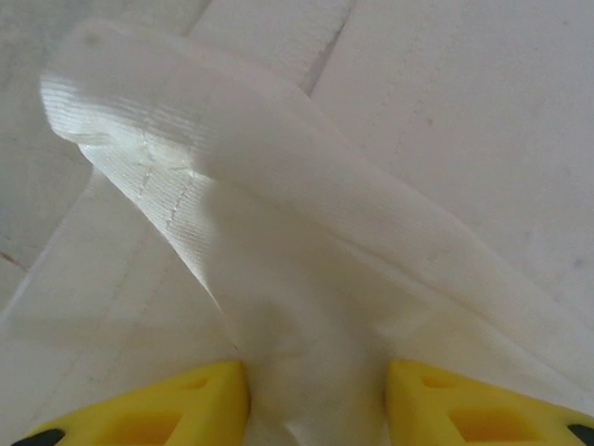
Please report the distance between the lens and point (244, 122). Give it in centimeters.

8.1 centimeters

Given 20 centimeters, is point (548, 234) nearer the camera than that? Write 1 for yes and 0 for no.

1

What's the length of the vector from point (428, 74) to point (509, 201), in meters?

0.033 meters

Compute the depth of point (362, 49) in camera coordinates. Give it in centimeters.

8.8 centimeters

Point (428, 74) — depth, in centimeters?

9.0 centimeters

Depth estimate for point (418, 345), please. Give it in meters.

0.094 meters

